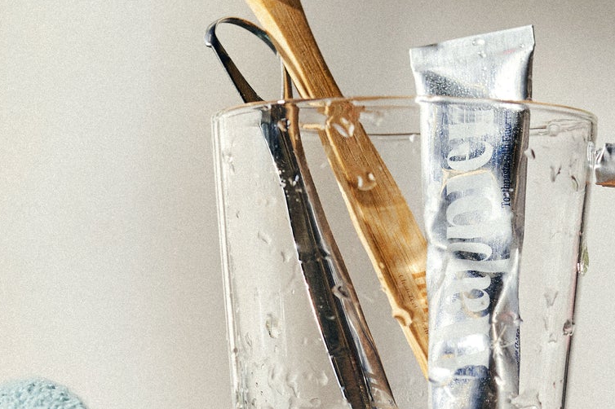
Which is further into the scene, the point at x=130, y=147 or the clear drinking glass located at x=292, y=336? -> the point at x=130, y=147
Which is further into the scene, the point at x=73, y=85 or the point at x=258, y=151? -> the point at x=73, y=85
Which is further into the scene, the bamboo toothbrush located at x=349, y=145 or the point at x=59, y=81? -> the point at x=59, y=81
What's the range from the camera to the glass rim located at x=406, y=101? -> around 428 mm
Judging from the image, how far is the glass rim located at x=406, y=101 from the clear drinking glass located at x=292, y=336? -> around 64 mm
